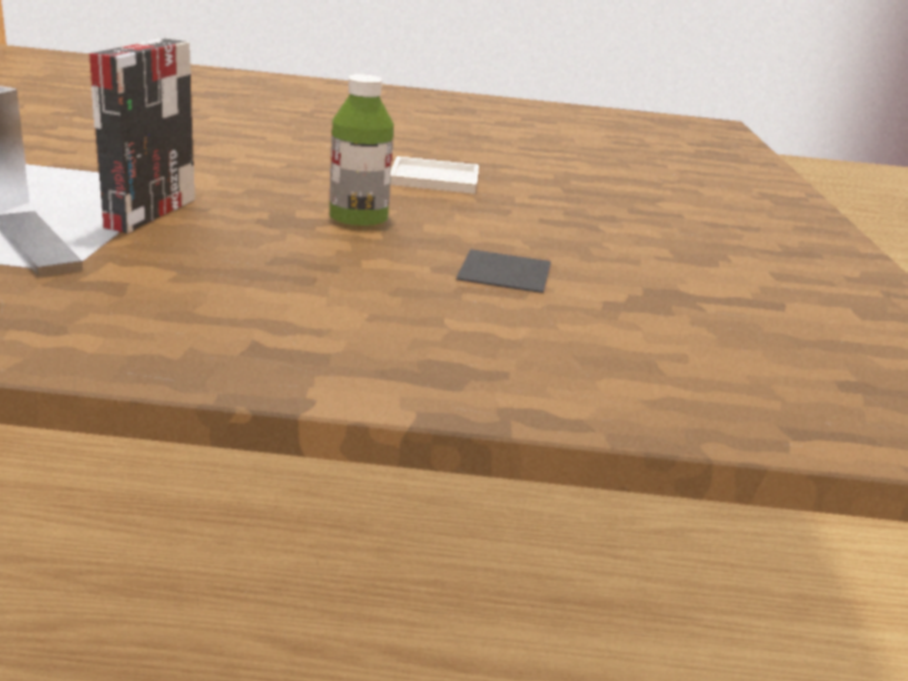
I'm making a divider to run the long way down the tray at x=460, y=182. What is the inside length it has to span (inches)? 3 in
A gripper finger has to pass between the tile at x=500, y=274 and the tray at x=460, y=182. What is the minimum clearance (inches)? 7 in
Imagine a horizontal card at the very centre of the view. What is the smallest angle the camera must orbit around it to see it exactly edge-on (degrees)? 26 deg
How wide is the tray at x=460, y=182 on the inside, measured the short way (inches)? 3 in
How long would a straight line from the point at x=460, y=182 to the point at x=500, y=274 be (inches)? 10 in
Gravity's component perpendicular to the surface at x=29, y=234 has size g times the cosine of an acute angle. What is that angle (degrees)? 0 deg
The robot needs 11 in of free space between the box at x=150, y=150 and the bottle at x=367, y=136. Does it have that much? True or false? False
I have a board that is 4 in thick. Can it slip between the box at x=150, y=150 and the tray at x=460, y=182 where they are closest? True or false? True
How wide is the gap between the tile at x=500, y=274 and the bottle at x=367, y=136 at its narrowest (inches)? 4 in
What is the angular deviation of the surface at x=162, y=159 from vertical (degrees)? 0 deg
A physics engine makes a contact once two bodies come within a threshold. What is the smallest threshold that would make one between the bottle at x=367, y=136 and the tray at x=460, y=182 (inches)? 3 in
